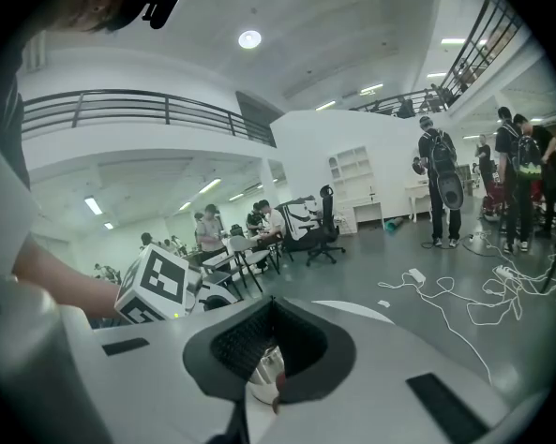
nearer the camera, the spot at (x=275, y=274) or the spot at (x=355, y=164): The spot at (x=275, y=274).
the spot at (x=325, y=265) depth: 2.49 meters.
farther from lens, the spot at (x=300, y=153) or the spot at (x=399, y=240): The spot at (x=300, y=153).
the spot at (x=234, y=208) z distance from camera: 8.40 meters.
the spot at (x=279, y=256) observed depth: 3.64 meters.
